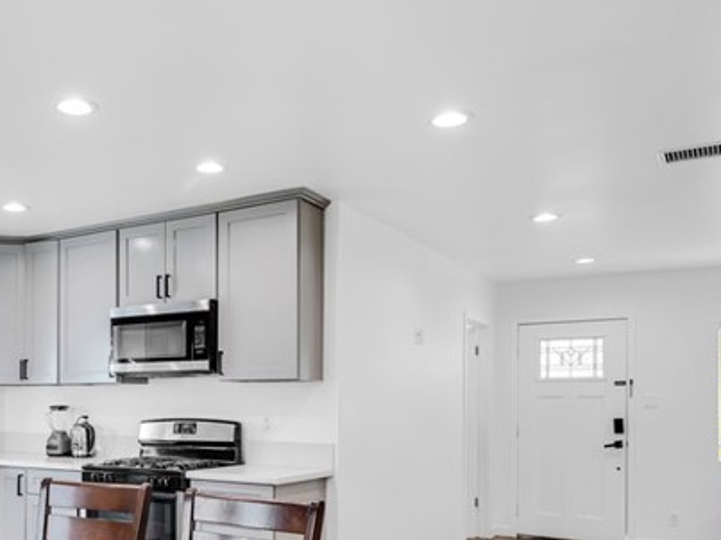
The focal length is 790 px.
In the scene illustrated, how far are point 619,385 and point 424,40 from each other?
5.31 meters

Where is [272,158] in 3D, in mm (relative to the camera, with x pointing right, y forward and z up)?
(-434, 3763, 498)

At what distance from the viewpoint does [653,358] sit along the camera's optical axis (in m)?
7.20

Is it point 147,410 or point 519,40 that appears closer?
point 519,40

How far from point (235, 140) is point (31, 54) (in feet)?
3.60

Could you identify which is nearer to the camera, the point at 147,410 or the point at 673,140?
the point at 673,140

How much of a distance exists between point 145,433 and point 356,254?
171 centimetres

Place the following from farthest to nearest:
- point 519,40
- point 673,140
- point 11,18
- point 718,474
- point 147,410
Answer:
1. point 718,474
2. point 147,410
3. point 673,140
4. point 519,40
5. point 11,18

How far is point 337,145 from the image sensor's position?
3.64 meters

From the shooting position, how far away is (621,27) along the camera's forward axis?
2.69 meters

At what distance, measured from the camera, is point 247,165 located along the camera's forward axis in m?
3.84

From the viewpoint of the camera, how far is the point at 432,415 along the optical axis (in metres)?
5.97

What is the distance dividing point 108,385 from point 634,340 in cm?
452

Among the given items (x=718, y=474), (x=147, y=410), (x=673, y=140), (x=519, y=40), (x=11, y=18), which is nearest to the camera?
(x=11, y=18)

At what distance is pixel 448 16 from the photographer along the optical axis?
8.30 ft

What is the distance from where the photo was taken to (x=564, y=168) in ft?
13.6

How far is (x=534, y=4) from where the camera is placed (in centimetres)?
250

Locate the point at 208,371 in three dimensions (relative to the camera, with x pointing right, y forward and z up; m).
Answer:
(-0.87, 4.36, -0.58)

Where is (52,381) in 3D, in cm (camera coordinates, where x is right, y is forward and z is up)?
(-203, 487, -73)

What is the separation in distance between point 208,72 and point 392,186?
1.73m

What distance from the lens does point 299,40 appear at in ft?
8.51

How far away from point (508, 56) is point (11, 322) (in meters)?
3.68

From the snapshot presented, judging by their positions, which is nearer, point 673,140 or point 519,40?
point 519,40
